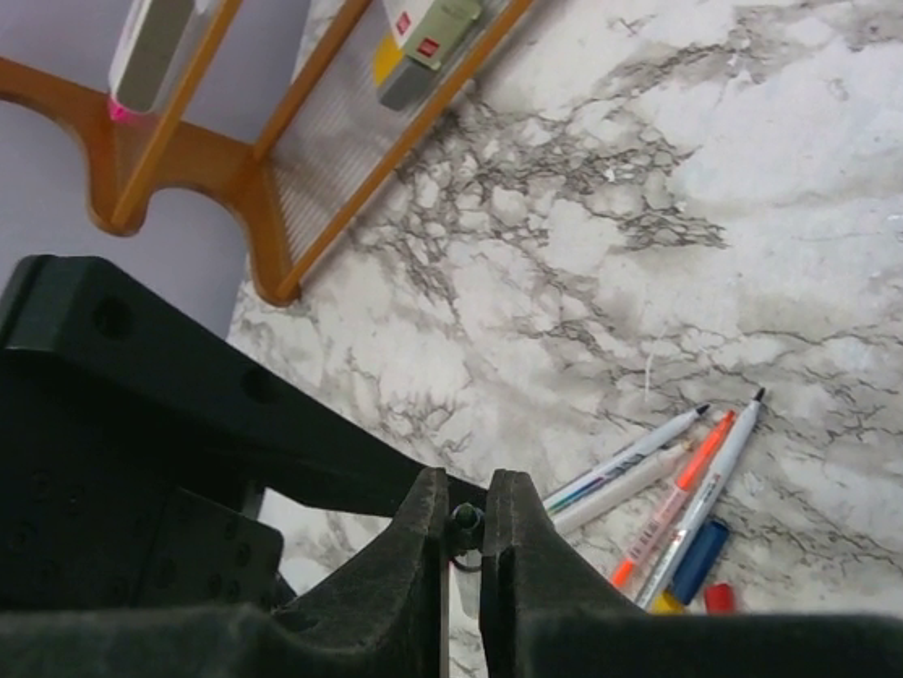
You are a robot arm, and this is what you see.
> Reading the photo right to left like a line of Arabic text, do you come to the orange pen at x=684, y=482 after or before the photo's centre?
before
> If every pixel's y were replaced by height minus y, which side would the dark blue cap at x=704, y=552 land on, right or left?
right
